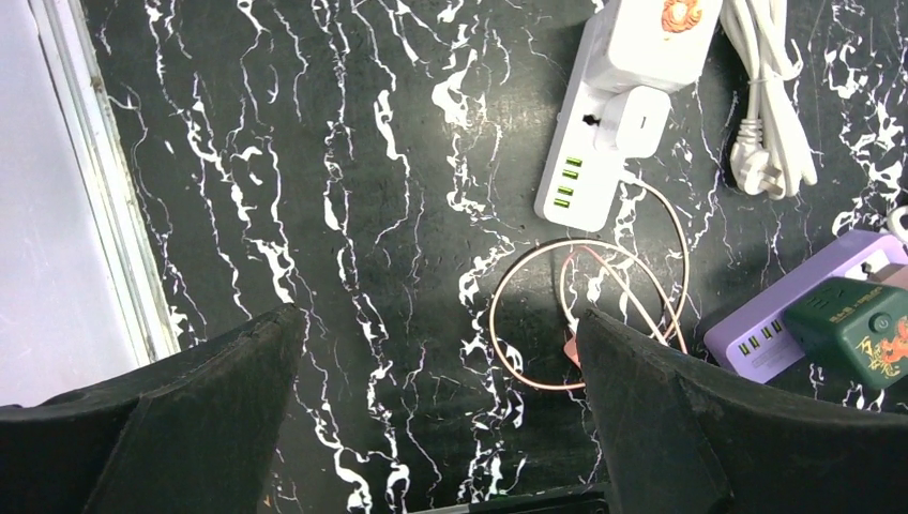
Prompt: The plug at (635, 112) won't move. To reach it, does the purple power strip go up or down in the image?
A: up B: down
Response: A

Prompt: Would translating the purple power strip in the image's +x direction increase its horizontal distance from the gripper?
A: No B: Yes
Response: B

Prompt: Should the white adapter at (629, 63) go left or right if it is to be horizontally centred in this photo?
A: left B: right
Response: A

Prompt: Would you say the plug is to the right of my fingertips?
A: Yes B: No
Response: A

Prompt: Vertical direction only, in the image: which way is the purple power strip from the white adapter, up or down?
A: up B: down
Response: B

